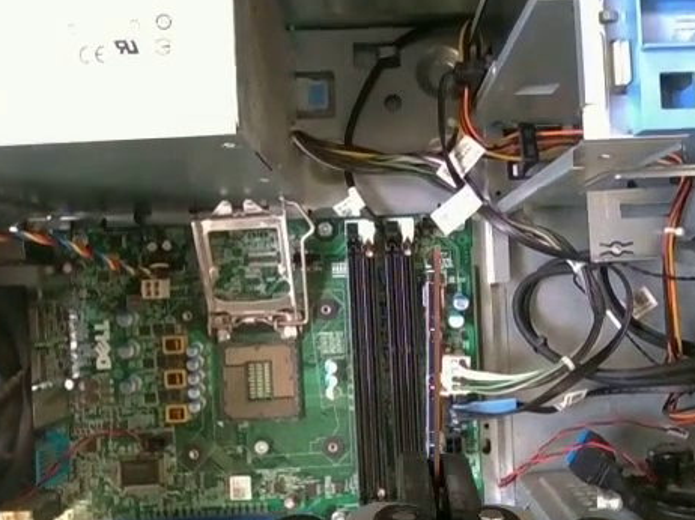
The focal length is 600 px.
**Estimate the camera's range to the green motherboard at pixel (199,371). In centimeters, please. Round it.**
The camera is 33 centimeters from the green motherboard at pixel (199,371).

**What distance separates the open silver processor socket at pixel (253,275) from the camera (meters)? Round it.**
0.33 meters.

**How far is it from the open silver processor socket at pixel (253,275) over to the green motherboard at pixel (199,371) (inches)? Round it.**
Roughly 2 inches.

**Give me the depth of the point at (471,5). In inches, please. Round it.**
Somewhere near 12 inches.

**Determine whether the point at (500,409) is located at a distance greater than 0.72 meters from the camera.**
no

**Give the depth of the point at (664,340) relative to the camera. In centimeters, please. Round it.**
Roughly 29 centimeters from the viewpoint.

